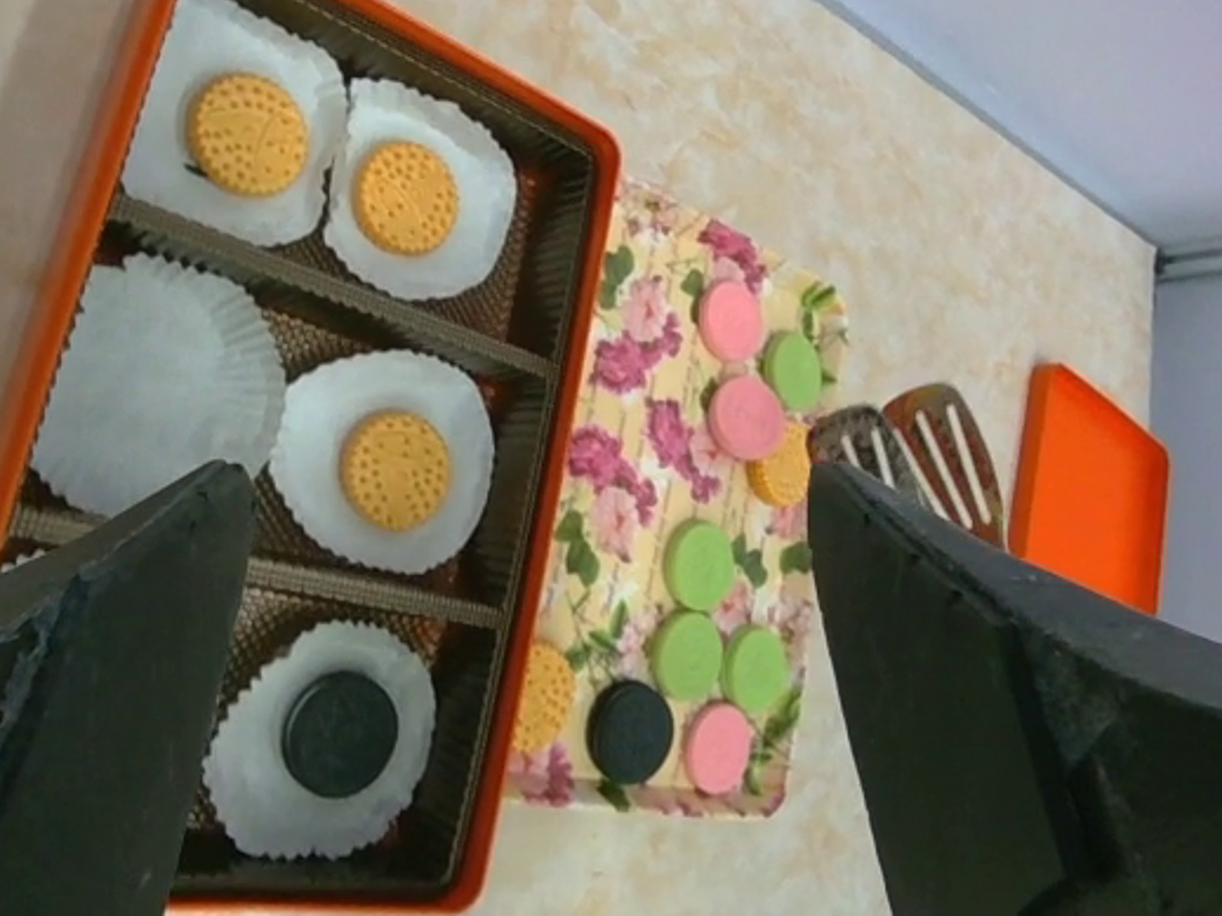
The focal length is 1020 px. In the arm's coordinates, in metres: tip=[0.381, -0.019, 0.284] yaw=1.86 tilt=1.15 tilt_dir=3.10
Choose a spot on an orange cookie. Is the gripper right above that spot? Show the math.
Orange cookie: at (408, 196)
Spot straight below the gripper: (87, 507)
Gap right in the picture ~ 0.115 m
Gap up in the picture ~ 0.133 m
Picture right, in the arm's axes = (cos(yaw), sin(yaw)) = (cos(1.86), sin(1.86)) = (-0.285, 0.958)
Picture up, in the arm's axes = (-sin(yaw), cos(yaw)) = (-0.958, -0.285)
Move = gap right * picture right + gap up * picture up = 0.115 * (-0.285, 0.958) + 0.133 * (-0.958, -0.285) = (-0.160, 0.072) m
Target = tip + move = (0.381, -0.019) + (-0.160, 0.072) = (0.221, 0.053) m
Length of the move = sqrt((-0.160)**2 + 0.072**2) = 0.175 m
Lined up (within 0.02 m)? 0.175 >= 0.02, so no
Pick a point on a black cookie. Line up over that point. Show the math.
Black cookie: at (337, 733)
Spot straight below the gripper: (87, 507)
Gap right in the picture ~ 0.095 m
Gap up in the picture ~ -0.085 m
Picture right, in the arm's axes = (cos(yaw), sin(yaw)) = (cos(1.86), sin(1.86)) = (-0.285, 0.958)
Picture up, in the arm's axes = (-sin(yaw), cos(yaw)) = (-0.958, -0.285)
Move = gap right * picture right + gap up * picture up = 0.095 * (-0.285, 0.958) + (-0.085) * (-0.958, -0.285) = (0.054, 0.115) m
Target = tip + move = (0.381, -0.019) + (0.054, 0.115) = (0.435, 0.096) m
Length of the move = sqrt(0.054**2 + 0.115**2) = 0.127 m
Lined up already (within 0.02 m)? 0.127 >= 0.02, so no
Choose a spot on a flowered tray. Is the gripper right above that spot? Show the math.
Flowered tray: at (651, 481)
Spot straight below the gripper: (87, 507)
Gap right in the picture ~ 0.266 m
Gap up in the picture ~ 0.018 m
Picture right, in the arm's axes = (cos(yaw), sin(yaw)) = (cos(1.86), sin(1.86)) = (-0.285, 0.958)
Picture up, in the arm's axes = (-sin(yaw), cos(yaw)) = (-0.958, -0.285)
Move = gap right * picture right + gap up * picture up = 0.266 * (-0.285, 0.958) + 0.018 * (-0.958, -0.285) = (-0.093, 0.250) m
Target = tip + move = (0.381, -0.019) + (-0.093, 0.250) = (0.288, 0.231) m
Length of the move = sqrt((-0.093)**2 + 0.250**2) = 0.267 m
Lined up (within 0.02 m)? 0.267 >= 0.02, so no
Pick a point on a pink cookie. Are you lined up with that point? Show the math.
Pink cookie: at (747, 415)
Spot straight below the gripper: (87, 507)
Gap right in the picture ~ 0.324 m
Gap up in the picture ~ 0.054 m
Picture right, in the arm's axes = (cos(yaw), sin(yaw)) = (cos(1.86), sin(1.86)) = (-0.285, 0.958)
Picture up, in the arm's axes = (-sin(yaw), cos(yaw)) = (-0.958, -0.285)
Move = gap right * picture right + gap up * picture up = 0.324 * (-0.285, 0.958) + 0.054 * (-0.958, -0.285) = (-0.144, 0.295) m
Target = tip + move = (0.381, -0.019) + (-0.144, 0.295) = (0.237, 0.276) m
Length of the move = sqrt((-0.144)**2 + 0.295**2) = 0.328 m
Lined up (within 0.02 m)? 0.328 >= 0.02, so no
